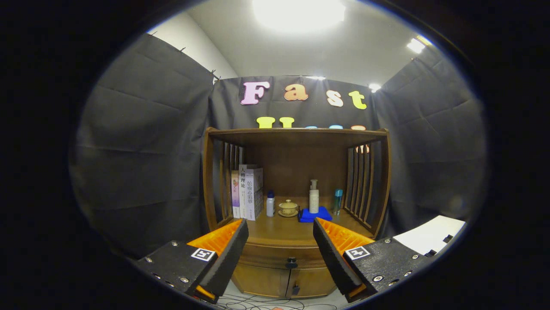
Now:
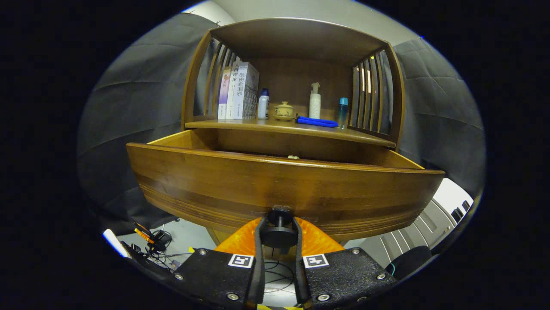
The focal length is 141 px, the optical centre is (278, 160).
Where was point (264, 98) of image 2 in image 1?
[271, 200]
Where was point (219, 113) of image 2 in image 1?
[234, 213]
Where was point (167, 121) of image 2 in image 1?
[180, 195]
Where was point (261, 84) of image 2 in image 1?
[266, 178]
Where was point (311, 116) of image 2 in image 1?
[311, 210]
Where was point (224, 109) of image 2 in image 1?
[238, 210]
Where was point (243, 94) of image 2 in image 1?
[253, 201]
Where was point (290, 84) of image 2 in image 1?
[291, 176]
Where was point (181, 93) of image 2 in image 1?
[189, 168]
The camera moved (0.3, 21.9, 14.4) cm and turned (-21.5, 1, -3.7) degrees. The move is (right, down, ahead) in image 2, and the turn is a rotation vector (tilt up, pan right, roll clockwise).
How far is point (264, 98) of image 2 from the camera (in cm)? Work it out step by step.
Same point in image 1: (271, 200)
Lens distortion: too large to triangulate
Depth ≈ 45.2 cm
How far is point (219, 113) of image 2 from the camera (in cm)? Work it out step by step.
Same point in image 1: (234, 213)
Lens distortion: too large to triangulate
Depth ≈ 43.6 cm
